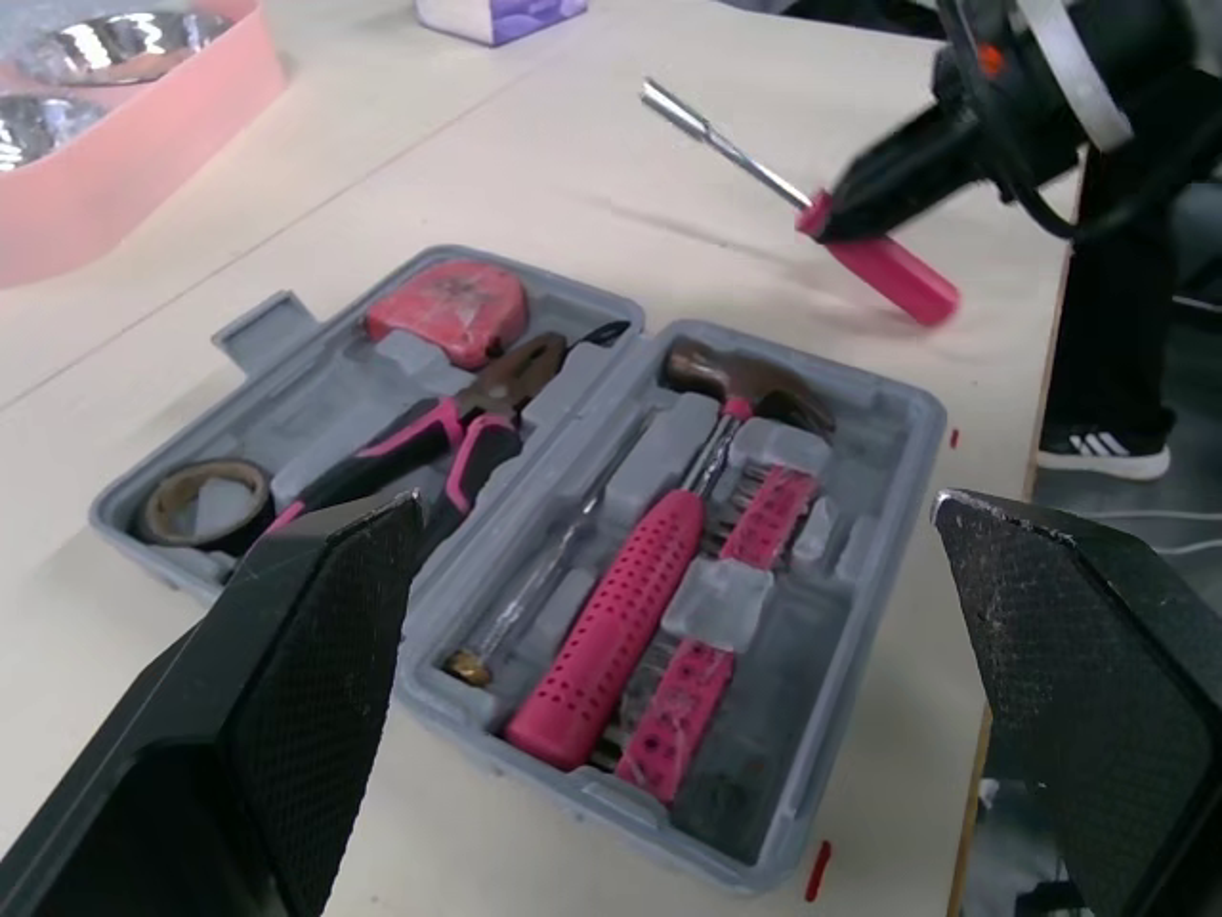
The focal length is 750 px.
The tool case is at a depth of 303mm.
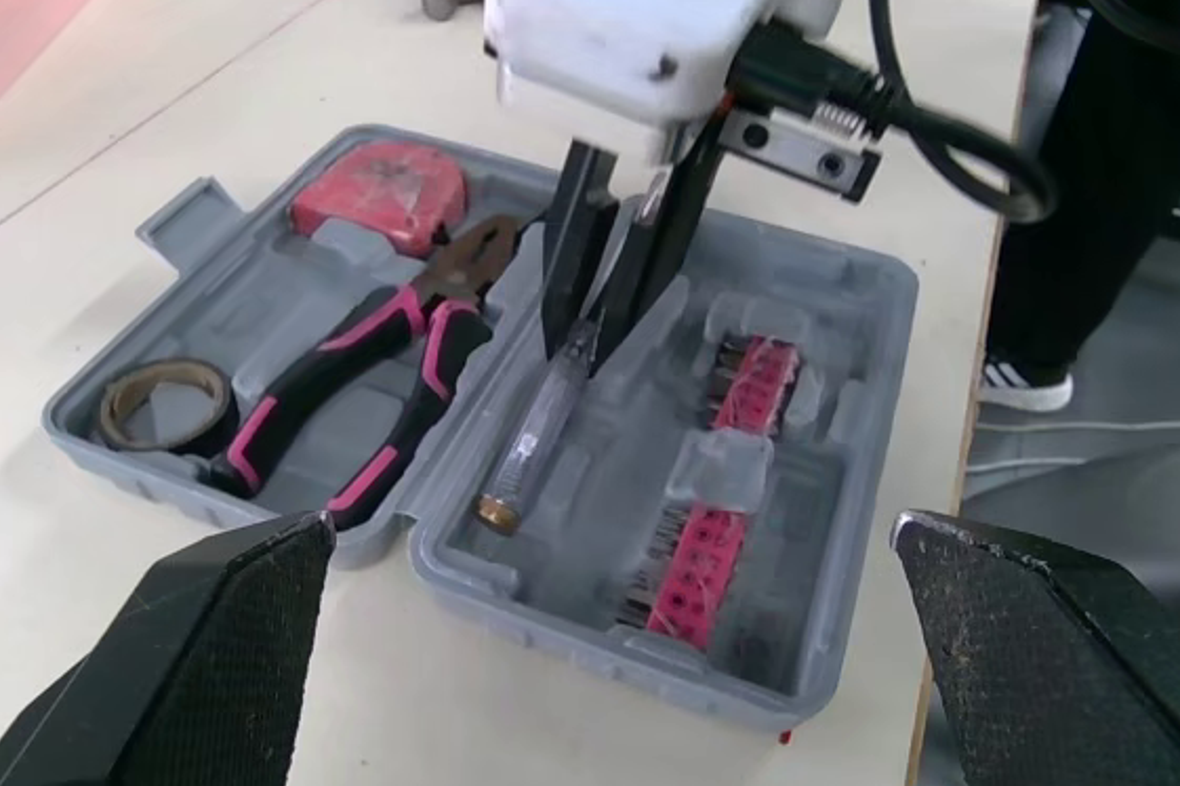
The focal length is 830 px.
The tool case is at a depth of 303mm.
